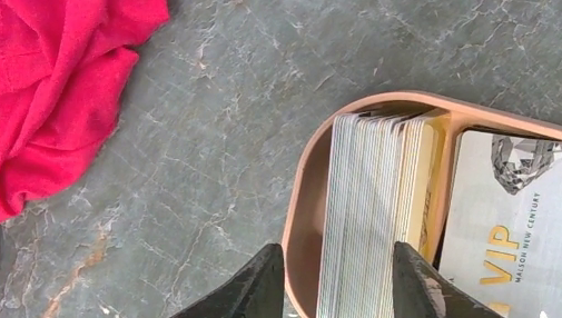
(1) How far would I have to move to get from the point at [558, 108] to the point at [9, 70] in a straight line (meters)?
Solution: 0.225 m
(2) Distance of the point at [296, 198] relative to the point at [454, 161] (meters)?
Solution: 0.066 m
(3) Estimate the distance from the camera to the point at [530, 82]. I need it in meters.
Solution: 0.183 m
